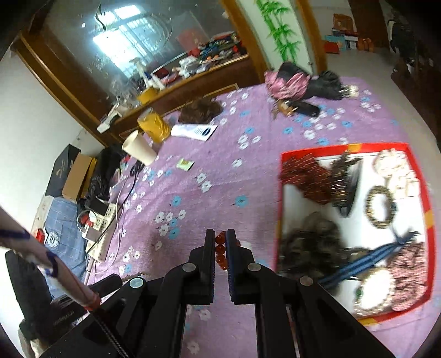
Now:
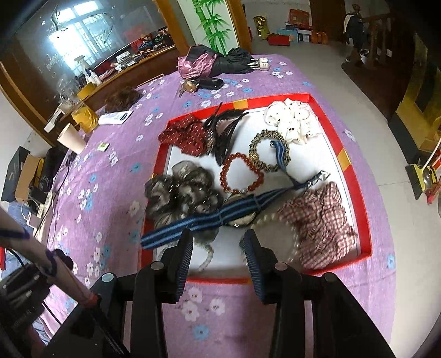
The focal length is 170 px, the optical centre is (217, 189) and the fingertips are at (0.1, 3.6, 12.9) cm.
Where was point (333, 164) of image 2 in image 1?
[421, 222]
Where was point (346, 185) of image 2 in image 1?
[426, 242]
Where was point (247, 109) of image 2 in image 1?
[358, 153]
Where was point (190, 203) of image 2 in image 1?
[326, 260]
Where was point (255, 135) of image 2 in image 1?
[370, 190]
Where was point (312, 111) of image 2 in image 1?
[408, 162]
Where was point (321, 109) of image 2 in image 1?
[415, 161]
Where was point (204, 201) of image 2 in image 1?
[337, 257]
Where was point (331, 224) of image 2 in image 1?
[416, 278]
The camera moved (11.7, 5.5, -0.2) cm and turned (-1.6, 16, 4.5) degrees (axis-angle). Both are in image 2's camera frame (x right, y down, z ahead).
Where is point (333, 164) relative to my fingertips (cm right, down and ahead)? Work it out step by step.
In image 1: (421, 222)
Lens distortion: too large to triangulate
Depth ≈ 19.3 cm
Right of the camera ≈ 16.0 cm
Down from the camera ≈ -3.6 cm
Offset = (right, down, depth) − fingertips = (16.0, -3.6, 19.3) − (0.1, 3.6, 12.9) = (15.9, -7.2, 6.4) cm
Between the fingers? no
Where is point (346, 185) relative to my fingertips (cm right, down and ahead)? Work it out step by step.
In image 1: (426, 242)
Lens distortion: too large to triangulate
Depth ≈ 17.4 cm
Right of the camera ≈ 16.7 cm
Down from the camera ≈ -0.5 cm
Offset = (right, down, depth) − fingertips = (16.7, -0.5, 17.4) − (0.1, 3.6, 12.9) = (16.6, -4.1, 4.5) cm
Between the fingers? no
